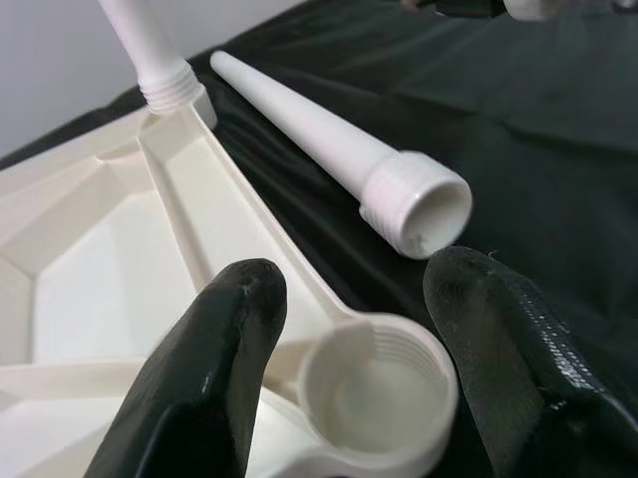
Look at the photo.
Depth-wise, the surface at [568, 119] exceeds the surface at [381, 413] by 10.7 centimeters.
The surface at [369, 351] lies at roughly 16.1 centimeters from the camera.
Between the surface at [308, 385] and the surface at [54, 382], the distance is 12.7 centimeters.
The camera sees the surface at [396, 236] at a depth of 19.1 centimeters.
